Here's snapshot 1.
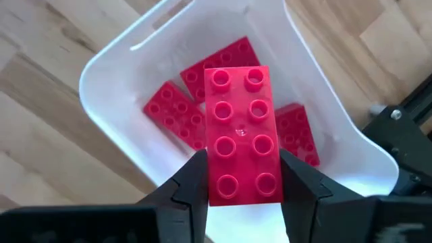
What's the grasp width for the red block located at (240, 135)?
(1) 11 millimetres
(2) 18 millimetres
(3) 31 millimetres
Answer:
(3) 31 millimetres
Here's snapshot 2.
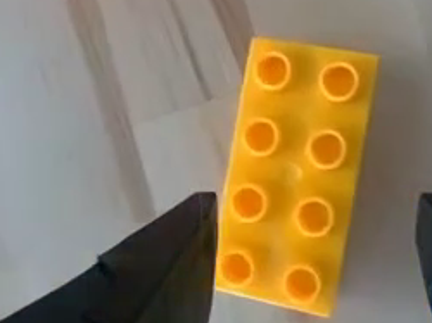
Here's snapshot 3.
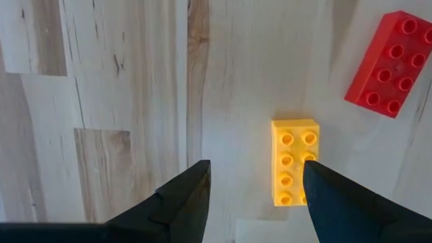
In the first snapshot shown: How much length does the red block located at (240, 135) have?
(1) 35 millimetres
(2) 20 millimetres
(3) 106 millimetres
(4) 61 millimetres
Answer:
(4) 61 millimetres
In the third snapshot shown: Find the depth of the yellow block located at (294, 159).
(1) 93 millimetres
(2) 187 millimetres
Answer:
(2) 187 millimetres
